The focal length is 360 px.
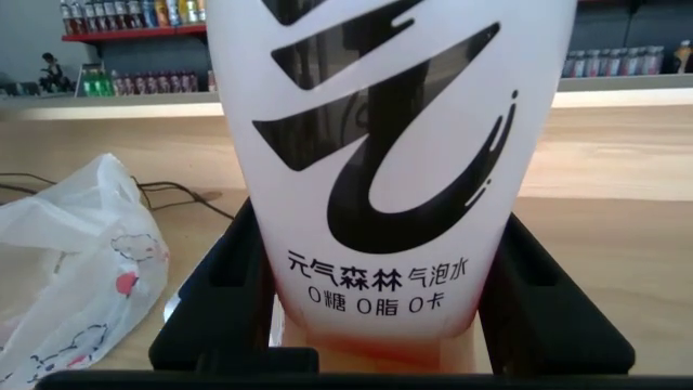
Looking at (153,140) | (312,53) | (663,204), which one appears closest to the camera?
(312,53)

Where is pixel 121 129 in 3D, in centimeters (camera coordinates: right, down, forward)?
(-40.9, -11.9, 66.2)

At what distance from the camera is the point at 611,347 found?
0.065 metres

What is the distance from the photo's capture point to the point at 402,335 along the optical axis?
0.276ft

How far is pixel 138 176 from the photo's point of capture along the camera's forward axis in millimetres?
704

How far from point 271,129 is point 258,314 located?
0.132 ft

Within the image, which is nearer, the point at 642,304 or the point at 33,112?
the point at 642,304

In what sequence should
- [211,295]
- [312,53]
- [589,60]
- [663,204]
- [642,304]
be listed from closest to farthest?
1. [312,53]
2. [211,295]
3. [642,304]
4. [663,204]
5. [589,60]

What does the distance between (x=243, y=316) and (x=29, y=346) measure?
1.097ft

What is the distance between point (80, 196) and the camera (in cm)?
48.7

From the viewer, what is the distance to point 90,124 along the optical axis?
2.198 ft

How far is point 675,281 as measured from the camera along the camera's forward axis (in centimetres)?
36.2

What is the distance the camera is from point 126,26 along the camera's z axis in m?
1.908

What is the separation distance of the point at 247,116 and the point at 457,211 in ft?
0.139

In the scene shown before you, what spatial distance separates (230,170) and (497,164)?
0.640m

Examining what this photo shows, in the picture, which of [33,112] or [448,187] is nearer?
[448,187]

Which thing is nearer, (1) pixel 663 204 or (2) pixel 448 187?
(2) pixel 448 187

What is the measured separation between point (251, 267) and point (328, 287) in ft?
0.064

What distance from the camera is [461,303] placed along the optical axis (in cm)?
8.5

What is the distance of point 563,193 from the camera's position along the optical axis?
0.533 meters

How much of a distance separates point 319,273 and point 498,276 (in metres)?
0.043

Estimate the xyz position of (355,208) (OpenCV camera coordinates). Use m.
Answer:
(0.002, 0.003, 0.066)

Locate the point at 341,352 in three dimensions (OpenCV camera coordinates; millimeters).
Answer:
(-1, 40, 91)
